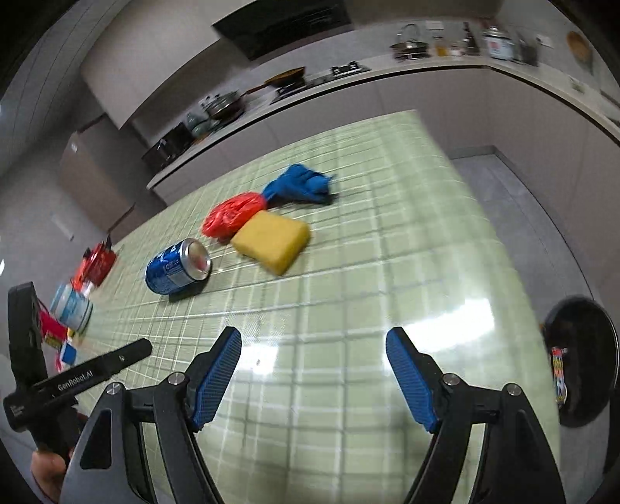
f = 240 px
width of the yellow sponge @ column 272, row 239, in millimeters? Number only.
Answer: 63
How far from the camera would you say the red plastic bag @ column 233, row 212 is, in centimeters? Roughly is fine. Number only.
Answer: 33
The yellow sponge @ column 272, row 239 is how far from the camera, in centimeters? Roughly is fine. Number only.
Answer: 28
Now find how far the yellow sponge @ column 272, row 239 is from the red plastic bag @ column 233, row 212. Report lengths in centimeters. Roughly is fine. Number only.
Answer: 10
